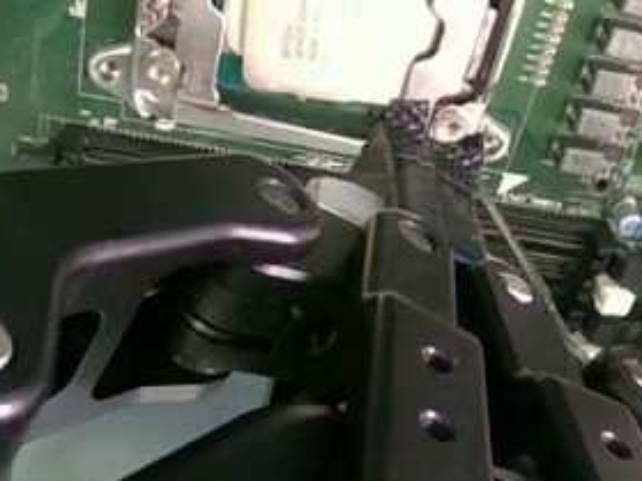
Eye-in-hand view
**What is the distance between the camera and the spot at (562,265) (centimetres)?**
24 centimetres from the camera.

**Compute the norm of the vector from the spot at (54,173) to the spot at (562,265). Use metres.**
Looks like 0.17 metres.

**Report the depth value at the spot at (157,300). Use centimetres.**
Looks like 11 centimetres.

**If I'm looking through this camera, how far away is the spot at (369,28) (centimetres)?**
20 centimetres or so.

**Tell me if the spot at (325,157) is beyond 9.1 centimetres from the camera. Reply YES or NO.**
YES

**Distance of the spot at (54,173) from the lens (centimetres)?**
9 centimetres or so.

